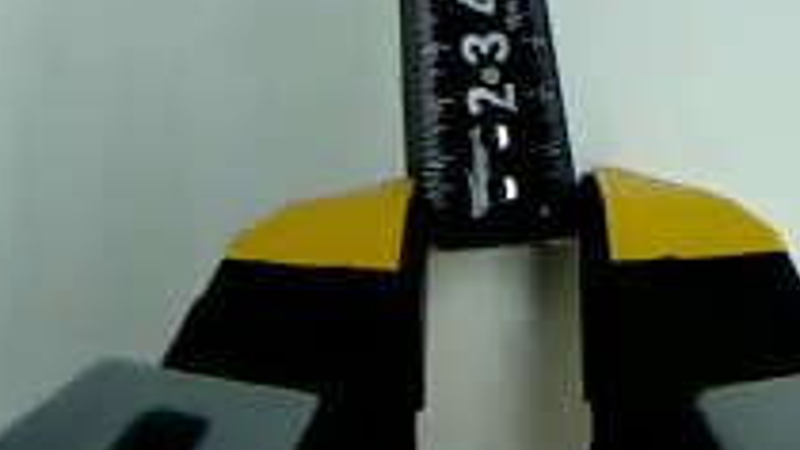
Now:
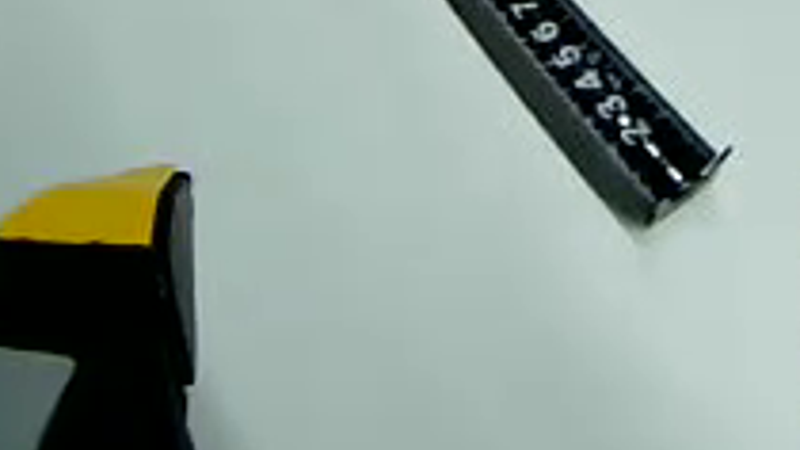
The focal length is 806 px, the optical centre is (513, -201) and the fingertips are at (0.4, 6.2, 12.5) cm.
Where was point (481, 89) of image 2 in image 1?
out of view
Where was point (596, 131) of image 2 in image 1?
[440, 69]
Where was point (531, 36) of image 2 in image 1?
out of view
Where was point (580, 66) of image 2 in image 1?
out of view
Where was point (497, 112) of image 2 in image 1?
out of view
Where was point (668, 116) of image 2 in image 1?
[545, 94]
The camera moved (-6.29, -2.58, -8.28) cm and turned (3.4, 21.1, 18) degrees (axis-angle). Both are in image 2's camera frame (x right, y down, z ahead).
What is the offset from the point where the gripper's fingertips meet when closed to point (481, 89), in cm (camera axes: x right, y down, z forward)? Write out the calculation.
Same point in image 1: out of view, so can't triangulate
Estimated depth ≈ 22.3 cm
Right of the camera ≈ -0.9 cm
Down from the camera ≈ 8.4 cm
From the fingertips = (right, down, depth) - fingertips = (-0.9, 8.4, 22.3) - (0.4, 6.2, 12.5) = (-1.3, 2.2, 9.8) cm
Between the fingers? no
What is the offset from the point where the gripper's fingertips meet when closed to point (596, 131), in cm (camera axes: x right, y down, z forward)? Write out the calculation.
Same point in image 1: (440, 69)
Lens distortion: noticeable, but triangulation still works here
Corrected for the turn = (440, 69) rotated by (-3.4, -21.1, -18) degrees = (226, 210)
Shift in x = 226 - 596 = -370 px
Pixels from centre = 226 - 513 = -287 px
Depth = (focal length * move right - pixels from centre * move ahead) / shift = (806 * (-6.29) - (-287) * (-8.28)) / (-370) = (-5069.74 - 2376.36) / (-370) = -7446.1 / (-370) = 20.1 cm
Right of the camera ≈ 2.2 cm
Down from the camera ≈ 8.8 cm
From the fingertips = (right, down, depth) - fingertips = (2.2, 8.8, 20.1) - (0.4, 6.2, 12.5) = (1.8, 2.6, 7.6) cm
Between the fingers? no
